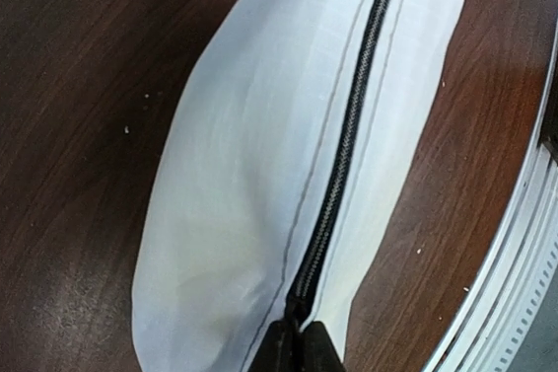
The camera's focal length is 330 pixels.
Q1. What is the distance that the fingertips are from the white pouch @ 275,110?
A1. Around 2.7 inches.

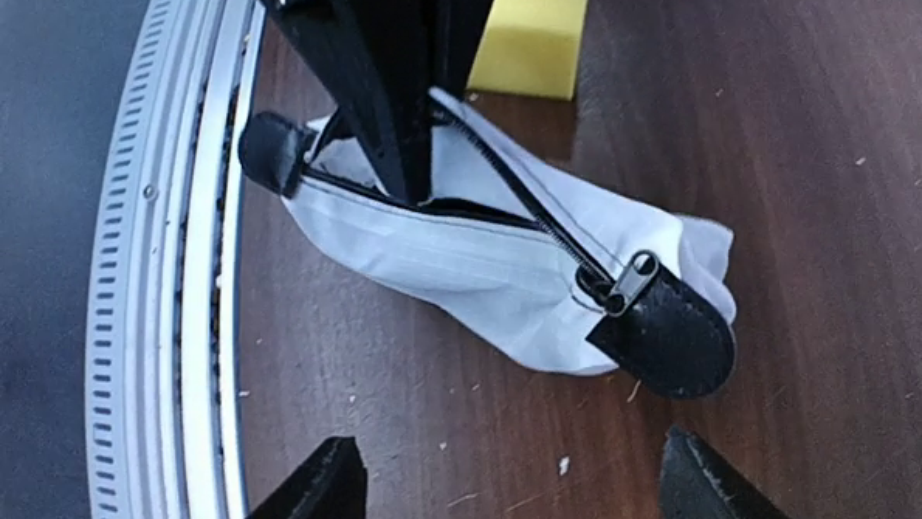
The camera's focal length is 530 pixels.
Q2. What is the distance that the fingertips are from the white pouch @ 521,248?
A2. Around 2.6 inches.

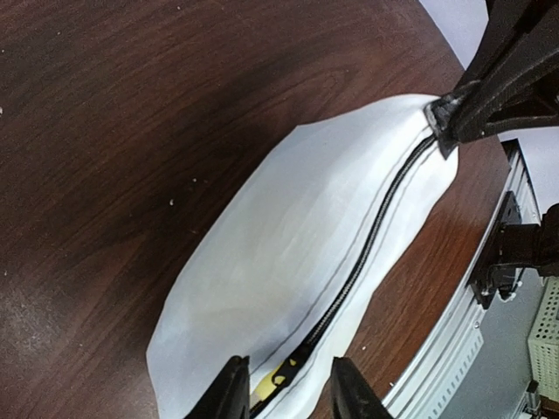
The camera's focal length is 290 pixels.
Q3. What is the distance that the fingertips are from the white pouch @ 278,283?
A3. Around 1.2 inches.

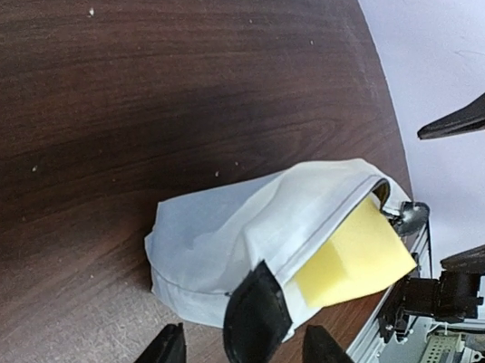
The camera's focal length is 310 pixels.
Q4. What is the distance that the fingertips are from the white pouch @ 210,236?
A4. Around 2.6 inches.

